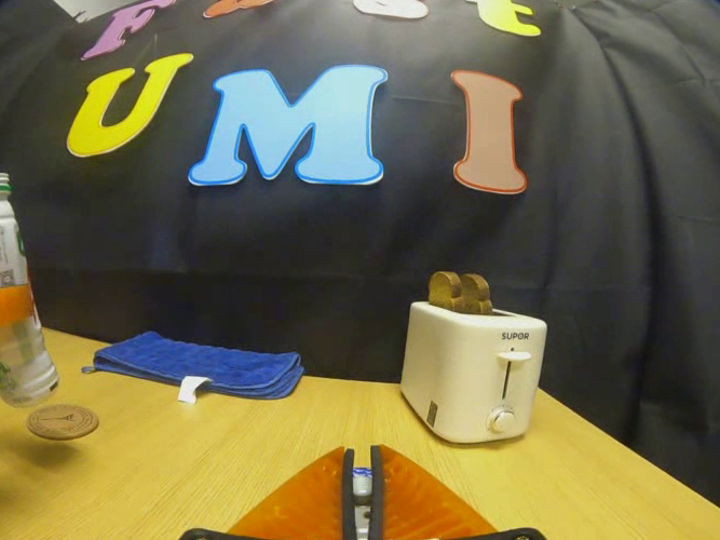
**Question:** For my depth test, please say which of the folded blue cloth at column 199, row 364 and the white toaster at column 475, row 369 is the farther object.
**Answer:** The farther one is the folded blue cloth.

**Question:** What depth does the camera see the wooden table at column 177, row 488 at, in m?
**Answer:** I'd say 0.200 metres.

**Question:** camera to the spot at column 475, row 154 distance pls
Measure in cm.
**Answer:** 58.9 centimetres.

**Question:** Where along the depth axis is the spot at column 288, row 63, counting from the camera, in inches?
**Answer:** The depth is 23.9 inches.

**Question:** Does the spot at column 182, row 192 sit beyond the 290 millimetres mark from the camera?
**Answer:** Yep

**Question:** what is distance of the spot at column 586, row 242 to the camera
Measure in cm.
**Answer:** Its depth is about 54.3 centimetres.

